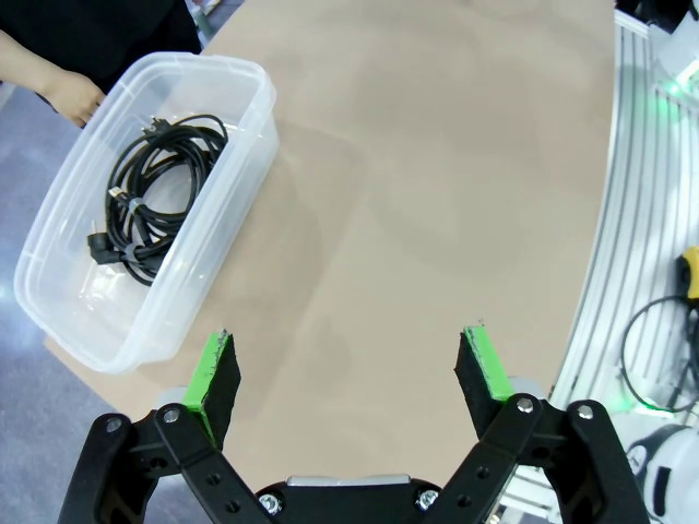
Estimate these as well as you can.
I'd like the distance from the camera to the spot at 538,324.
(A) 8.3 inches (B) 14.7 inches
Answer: B
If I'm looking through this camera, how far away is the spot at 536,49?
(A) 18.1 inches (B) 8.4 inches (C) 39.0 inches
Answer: A
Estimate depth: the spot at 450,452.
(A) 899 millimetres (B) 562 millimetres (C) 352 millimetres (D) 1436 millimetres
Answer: C
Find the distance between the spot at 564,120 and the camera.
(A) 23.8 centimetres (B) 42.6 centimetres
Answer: B
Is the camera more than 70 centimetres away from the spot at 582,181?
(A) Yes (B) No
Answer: B
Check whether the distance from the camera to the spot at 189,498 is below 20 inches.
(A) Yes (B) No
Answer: B
